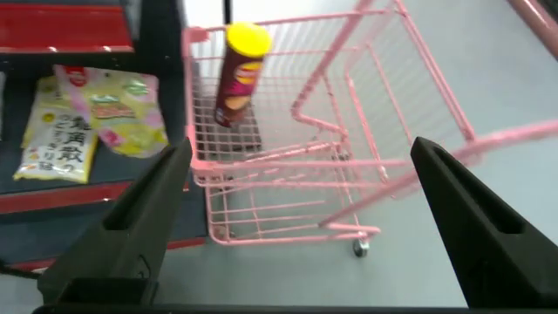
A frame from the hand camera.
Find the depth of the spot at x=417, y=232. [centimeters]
120.0 centimeters
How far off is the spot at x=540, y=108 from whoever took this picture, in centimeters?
173.9 centimeters
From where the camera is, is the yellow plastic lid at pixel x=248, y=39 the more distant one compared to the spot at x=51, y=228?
nope
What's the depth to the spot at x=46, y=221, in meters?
0.921 meters
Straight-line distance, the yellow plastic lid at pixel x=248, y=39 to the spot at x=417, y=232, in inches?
43.4 inches
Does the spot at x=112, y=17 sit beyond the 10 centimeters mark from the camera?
yep
